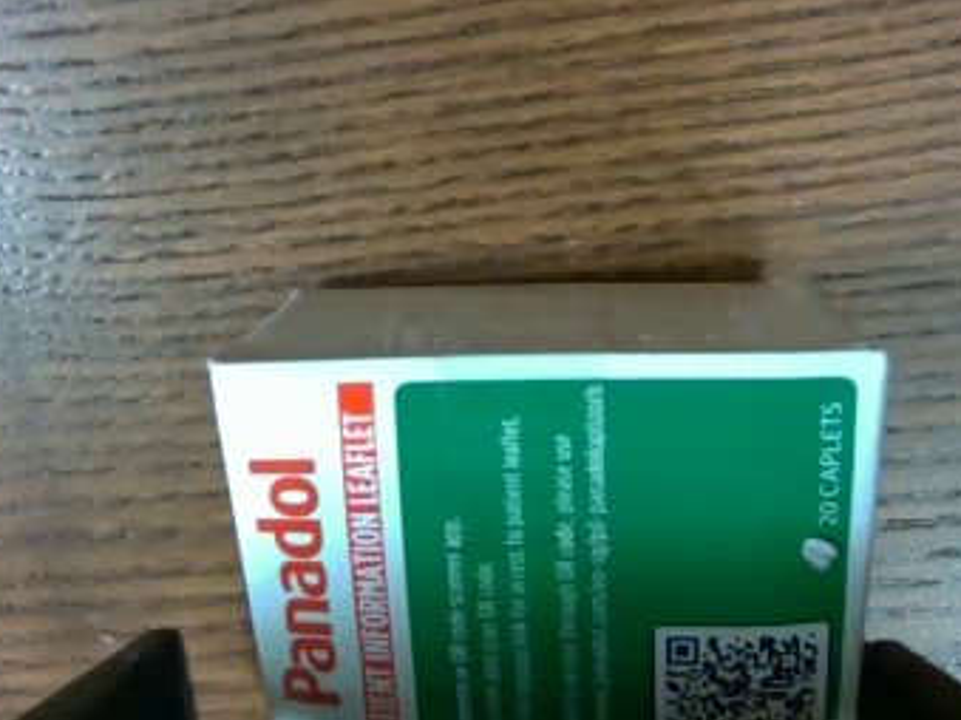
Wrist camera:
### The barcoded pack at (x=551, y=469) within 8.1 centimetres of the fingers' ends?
Yes

